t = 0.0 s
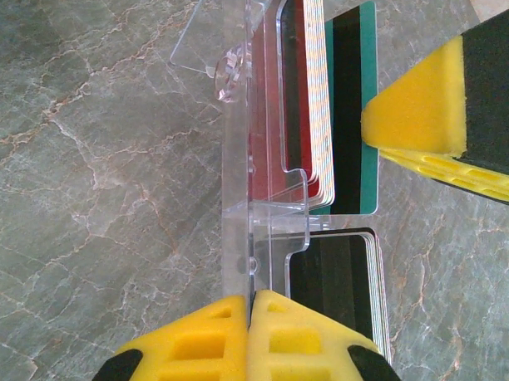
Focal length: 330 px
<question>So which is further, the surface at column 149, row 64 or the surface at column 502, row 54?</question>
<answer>The surface at column 149, row 64 is the more distant one.</answer>
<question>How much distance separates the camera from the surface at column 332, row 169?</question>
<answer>It's roughly 109 millimeters from the lens.</answer>
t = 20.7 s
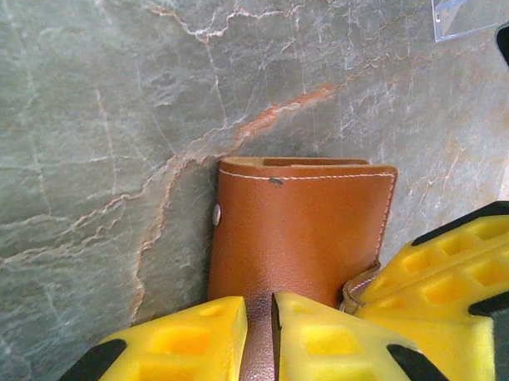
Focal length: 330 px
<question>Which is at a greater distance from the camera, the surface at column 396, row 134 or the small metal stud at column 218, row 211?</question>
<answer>The surface at column 396, row 134 lies farther out.</answer>
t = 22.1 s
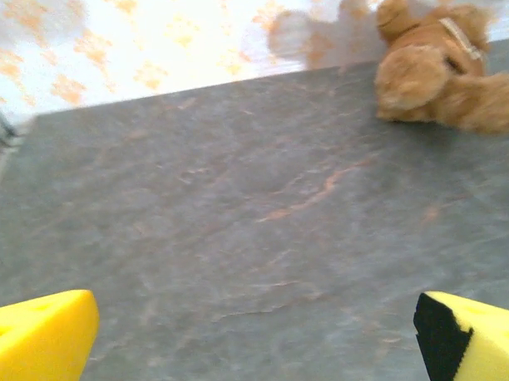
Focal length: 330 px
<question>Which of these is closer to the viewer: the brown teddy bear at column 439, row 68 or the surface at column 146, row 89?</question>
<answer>Looks like the brown teddy bear at column 439, row 68.</answer>
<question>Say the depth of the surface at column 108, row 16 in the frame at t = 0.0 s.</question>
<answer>Estimated at 181 millimeters.</answer>
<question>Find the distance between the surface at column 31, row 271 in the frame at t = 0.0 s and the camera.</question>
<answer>Somewhere near 143 millimeters.</answer>
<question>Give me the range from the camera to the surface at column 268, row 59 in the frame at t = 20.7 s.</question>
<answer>It's roughly 100 millimeters from the lens.</answer>
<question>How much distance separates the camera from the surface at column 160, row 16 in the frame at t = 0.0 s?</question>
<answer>Close to 197 millimeters.</answer>
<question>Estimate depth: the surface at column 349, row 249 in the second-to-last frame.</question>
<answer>Depth: 115 millimeters.</answer>
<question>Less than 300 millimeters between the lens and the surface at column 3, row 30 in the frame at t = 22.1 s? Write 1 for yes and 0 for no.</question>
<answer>0</answer>
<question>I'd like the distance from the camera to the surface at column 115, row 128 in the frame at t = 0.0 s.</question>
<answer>Close to 172 millimeters.</answer>
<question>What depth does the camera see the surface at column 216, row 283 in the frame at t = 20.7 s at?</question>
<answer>Depth: 95 millimeters.</answer>
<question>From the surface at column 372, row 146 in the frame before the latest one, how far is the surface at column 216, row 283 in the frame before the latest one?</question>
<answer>I'd say 110 millimeters.</answer>
